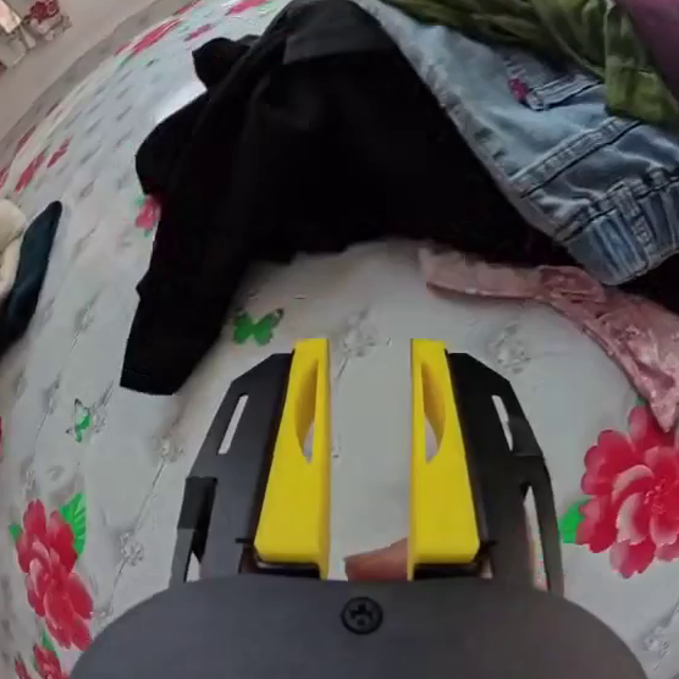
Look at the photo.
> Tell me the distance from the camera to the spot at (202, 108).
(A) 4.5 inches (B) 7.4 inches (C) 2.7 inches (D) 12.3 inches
D
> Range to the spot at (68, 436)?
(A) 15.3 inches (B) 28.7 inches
A
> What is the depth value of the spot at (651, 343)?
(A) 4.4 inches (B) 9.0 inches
B
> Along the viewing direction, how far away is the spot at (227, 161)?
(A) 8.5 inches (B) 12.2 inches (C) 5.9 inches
B
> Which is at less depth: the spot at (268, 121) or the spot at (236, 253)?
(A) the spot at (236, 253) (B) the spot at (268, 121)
B
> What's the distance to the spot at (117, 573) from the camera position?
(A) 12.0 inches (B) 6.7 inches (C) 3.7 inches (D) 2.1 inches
A
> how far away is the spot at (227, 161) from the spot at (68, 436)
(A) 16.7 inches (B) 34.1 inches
A
